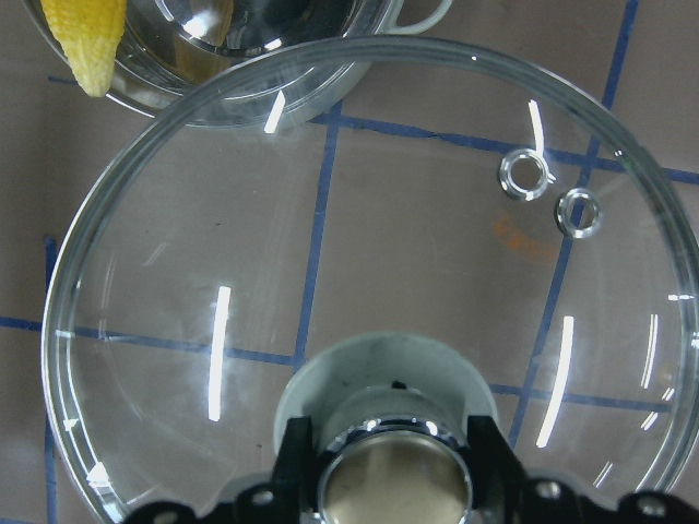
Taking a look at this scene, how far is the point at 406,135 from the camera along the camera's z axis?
1.483 feet

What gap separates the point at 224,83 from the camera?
163mm

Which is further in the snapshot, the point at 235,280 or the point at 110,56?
the point at 235,280

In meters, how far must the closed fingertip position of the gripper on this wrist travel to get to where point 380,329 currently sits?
0.341

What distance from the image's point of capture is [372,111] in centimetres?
44.6

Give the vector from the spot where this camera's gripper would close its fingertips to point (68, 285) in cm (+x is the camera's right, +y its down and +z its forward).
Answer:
(-10.9, -5.0, 1.3)

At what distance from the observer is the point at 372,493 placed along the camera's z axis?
12.6cm

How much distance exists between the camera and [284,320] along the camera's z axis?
0.498m

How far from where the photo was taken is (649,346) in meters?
0.508

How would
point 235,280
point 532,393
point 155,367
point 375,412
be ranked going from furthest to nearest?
point 532,393 > point 235,280 > point 155,367 > point 375,412

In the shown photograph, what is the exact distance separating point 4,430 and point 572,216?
610 millimetres

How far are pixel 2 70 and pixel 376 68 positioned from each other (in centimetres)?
32.2

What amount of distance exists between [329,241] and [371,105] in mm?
129

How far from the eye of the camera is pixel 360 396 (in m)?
0.144

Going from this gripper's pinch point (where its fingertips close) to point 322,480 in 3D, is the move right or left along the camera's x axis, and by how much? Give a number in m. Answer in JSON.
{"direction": "left", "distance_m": 0.019}

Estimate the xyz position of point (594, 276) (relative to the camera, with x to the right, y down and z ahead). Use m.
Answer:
(0.234, 0.014, 0.489)

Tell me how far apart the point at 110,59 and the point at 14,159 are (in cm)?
22.0

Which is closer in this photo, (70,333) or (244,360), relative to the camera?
(70,333)

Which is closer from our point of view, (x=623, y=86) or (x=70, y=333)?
(x=70, y=333)

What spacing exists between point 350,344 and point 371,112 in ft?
1.098

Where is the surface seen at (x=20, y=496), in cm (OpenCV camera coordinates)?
(-36.1, 25.5, 54.7)

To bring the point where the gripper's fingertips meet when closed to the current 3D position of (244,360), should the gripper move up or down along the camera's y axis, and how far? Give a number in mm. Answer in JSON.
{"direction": "down", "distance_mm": 39}

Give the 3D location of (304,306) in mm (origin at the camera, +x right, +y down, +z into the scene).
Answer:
(-46, 43, 494)

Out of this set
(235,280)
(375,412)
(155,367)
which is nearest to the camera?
(375,412)

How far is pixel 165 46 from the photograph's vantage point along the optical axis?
0.395m

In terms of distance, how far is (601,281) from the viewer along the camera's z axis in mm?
490

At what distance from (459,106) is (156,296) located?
0.325 m
